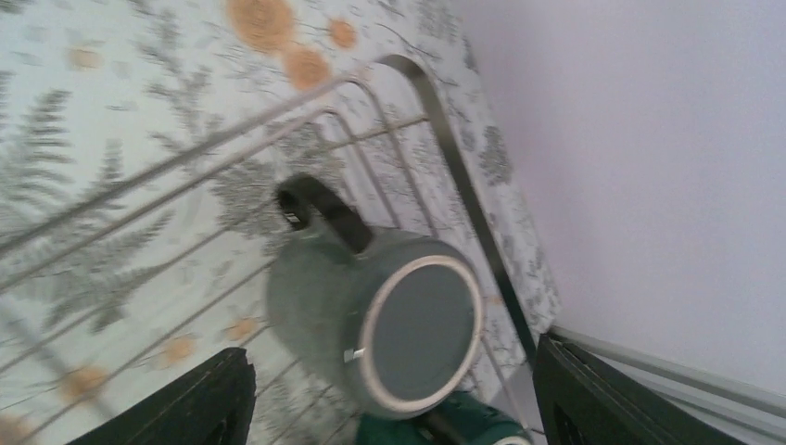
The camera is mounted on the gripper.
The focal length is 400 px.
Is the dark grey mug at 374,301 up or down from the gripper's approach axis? down
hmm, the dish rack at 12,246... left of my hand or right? left
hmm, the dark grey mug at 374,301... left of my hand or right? left
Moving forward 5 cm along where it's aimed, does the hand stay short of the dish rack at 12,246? Yes
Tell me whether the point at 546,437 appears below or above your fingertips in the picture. Below
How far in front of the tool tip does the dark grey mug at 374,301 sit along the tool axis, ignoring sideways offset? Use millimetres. 59
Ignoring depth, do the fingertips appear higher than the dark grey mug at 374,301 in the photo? No
